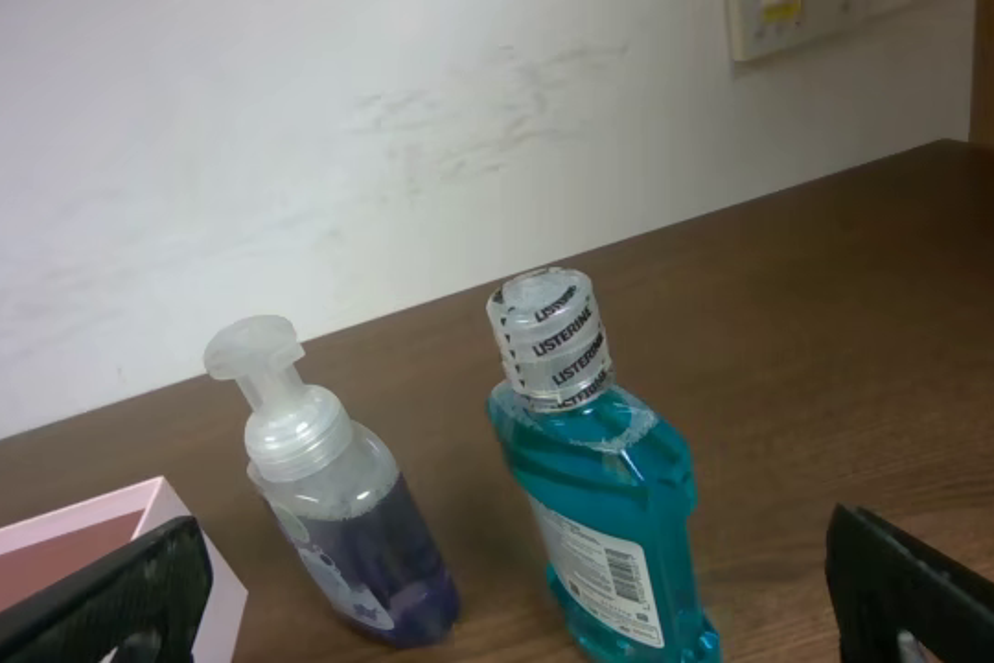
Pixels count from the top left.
how far ahead of the gripper tips is the blue mouthwash bottle seen at 601,498 along its axis
Report lengths in centimetres. -> Looks like 6.7 cm.
In this wrist-cam shot, is the blue mouthwash bottle seen at 601,498 on the left or the right side of the fingers? -> Right, judging by the image.
What forward distance along the gripper's axis separates the fingertips from the purple pump bottle seen at 343,507 (centimetres)? -> 11.2 cm along the approach axis.
Which side of the fingers is the purple pump bottle seen at 343,507 on, and how far over (centimetres)? -> Close to 5.9 cm left.
